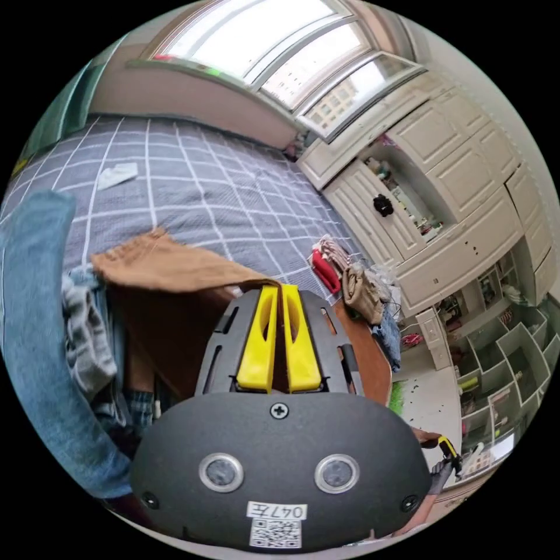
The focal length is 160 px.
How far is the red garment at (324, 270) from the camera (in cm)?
167.3
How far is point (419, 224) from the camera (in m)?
2.372
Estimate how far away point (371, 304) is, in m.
1.804
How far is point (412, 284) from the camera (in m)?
2.610
